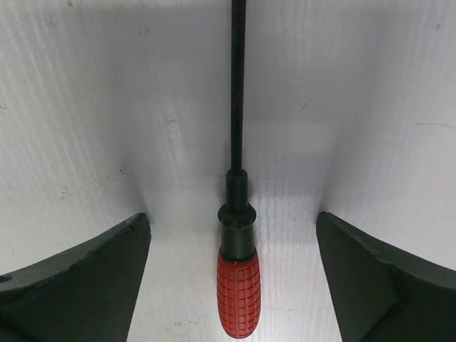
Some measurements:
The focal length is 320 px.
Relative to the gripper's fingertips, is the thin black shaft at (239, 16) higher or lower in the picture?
Higher
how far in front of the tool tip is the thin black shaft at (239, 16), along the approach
22 mm
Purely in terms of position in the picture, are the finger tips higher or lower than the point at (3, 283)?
Higher
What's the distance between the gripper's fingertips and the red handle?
26 mm
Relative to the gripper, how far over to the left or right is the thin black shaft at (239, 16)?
Right: 2 mm
